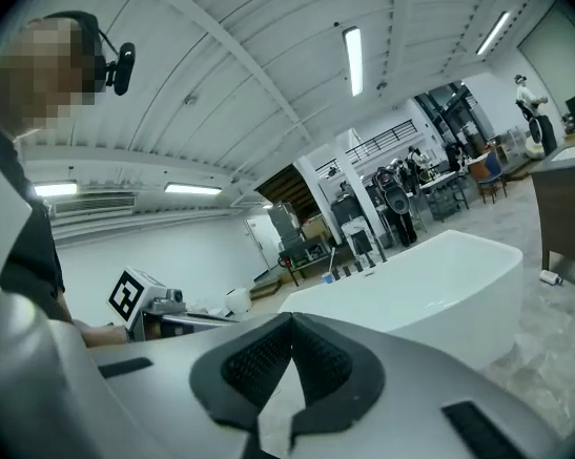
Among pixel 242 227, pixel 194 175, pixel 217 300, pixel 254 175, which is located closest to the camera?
pixel 194 175

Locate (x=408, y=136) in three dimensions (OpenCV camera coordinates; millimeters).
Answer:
(5460, -4335, 5566)

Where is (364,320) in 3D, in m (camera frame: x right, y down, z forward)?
(0.347, 0.415, 0.613)

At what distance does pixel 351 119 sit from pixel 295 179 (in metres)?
2.06

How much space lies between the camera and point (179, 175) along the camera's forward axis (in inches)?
95.49

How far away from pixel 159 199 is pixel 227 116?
2109 mm

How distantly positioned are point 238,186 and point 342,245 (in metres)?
3.00

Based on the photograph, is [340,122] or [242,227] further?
[242,227]

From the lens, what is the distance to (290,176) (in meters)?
4.25

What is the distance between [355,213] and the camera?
3233mm

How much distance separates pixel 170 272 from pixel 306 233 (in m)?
3.03

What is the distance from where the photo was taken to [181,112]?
4.658ft

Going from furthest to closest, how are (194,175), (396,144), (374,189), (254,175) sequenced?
(396,144), (254,175), (374,189), (194,175)

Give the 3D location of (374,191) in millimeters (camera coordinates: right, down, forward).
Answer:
(1797, -795, 2986)

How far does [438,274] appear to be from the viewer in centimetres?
58.0

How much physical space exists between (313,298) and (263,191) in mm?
3903

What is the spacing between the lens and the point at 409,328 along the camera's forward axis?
0.44 meters

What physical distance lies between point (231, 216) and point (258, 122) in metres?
3.29

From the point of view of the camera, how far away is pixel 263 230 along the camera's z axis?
550.4cm

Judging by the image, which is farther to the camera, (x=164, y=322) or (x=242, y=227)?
(x=242, y=227)

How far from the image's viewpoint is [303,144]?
3.35 m

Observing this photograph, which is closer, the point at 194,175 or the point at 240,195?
the point at 194,175

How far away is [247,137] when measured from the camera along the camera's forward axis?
243.6 cm
